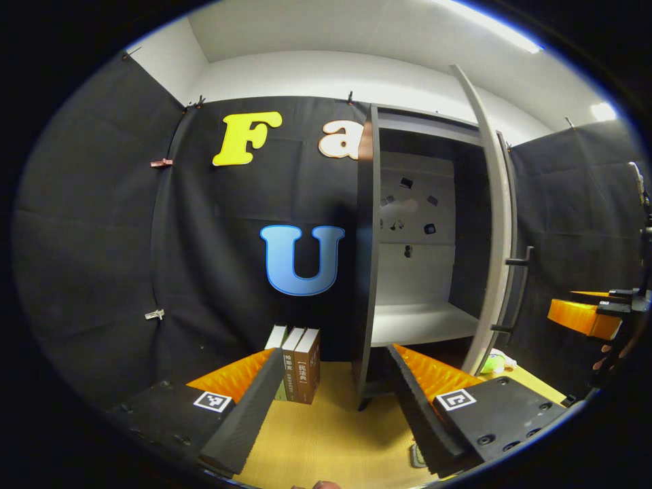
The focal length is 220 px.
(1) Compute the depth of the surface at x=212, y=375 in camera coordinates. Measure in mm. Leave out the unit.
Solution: 92
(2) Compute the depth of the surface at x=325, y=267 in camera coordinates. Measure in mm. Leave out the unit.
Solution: 860
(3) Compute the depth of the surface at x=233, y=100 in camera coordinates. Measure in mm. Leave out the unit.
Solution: 790
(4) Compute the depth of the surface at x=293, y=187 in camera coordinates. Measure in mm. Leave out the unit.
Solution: 844
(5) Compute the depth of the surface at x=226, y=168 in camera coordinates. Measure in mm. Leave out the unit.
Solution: 812
